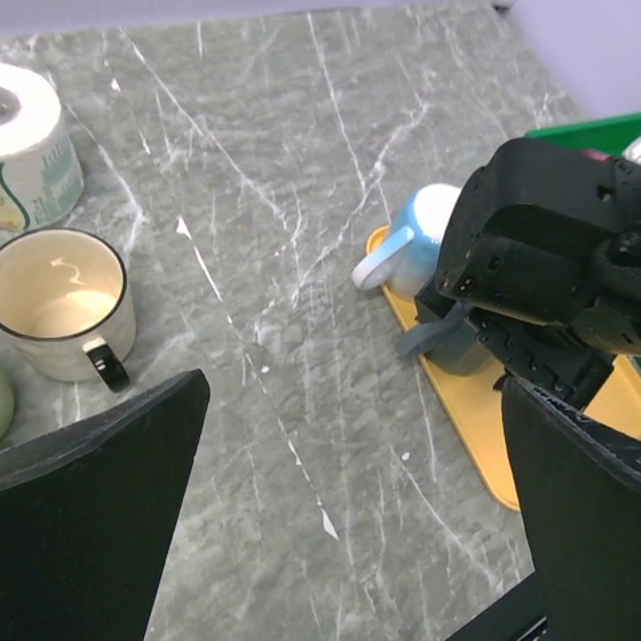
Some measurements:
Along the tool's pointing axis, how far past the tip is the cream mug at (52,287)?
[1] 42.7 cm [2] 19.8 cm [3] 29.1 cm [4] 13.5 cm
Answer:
[2] 19.8 cm
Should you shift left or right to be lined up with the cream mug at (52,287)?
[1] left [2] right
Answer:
[1] left
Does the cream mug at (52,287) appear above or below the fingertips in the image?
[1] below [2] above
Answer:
[2] above
